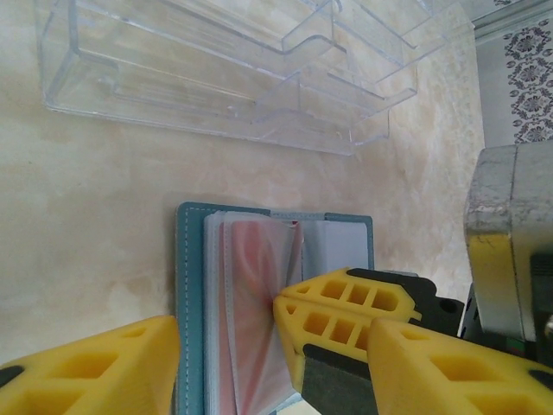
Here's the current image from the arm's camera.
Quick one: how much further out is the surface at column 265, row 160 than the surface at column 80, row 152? 6.9 centimeters.
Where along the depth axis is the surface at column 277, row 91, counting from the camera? 20.0 centimeters.
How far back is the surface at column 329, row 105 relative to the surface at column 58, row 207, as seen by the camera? 12.8 centimeters.
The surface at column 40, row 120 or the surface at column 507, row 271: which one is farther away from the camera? The surface at column 40, row 120.
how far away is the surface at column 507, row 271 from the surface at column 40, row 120 14.0 centimeters.
